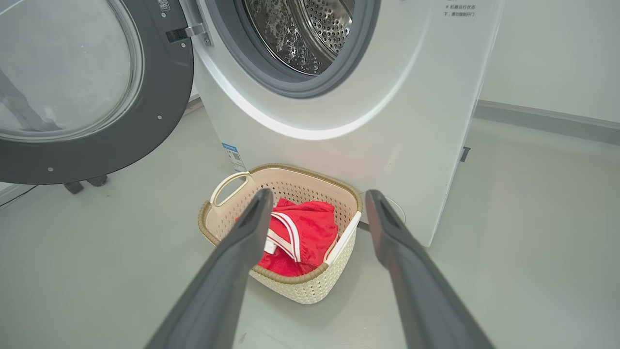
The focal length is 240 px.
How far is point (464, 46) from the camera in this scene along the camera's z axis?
0.253 meters

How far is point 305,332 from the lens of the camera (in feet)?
1.374

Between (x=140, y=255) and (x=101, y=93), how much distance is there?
1.302 ft

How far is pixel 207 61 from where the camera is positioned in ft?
1.609

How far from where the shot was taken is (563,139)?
709 millimetres

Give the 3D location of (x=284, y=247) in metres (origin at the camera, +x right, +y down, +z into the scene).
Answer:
(-0.048, 0.104, 0.456)

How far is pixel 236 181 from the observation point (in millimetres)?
720

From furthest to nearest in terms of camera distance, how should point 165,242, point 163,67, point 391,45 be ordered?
point 165,242 → point 163,67 → point 391,45

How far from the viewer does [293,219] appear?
0.469 m

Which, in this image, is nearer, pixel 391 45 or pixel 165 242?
pixel 391 45

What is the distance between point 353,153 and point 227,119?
32.8 centimetres

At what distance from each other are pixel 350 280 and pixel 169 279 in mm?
407

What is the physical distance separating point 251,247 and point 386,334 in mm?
414

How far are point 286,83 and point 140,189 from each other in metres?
0.700

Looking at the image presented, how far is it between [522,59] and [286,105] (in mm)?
714

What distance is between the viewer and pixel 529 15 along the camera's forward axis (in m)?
0.579

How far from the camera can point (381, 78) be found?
33.8cm

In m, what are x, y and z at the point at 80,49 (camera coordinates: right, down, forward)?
(-0.357, -0.224, 0.348)

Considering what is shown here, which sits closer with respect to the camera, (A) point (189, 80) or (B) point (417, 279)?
(B) point (417, 279)

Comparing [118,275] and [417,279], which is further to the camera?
[118,275]

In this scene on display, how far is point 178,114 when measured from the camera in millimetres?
499

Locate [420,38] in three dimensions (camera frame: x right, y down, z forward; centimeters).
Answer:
(13.1, -18.3, 27.4)

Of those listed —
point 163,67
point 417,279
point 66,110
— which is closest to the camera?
point 417,279
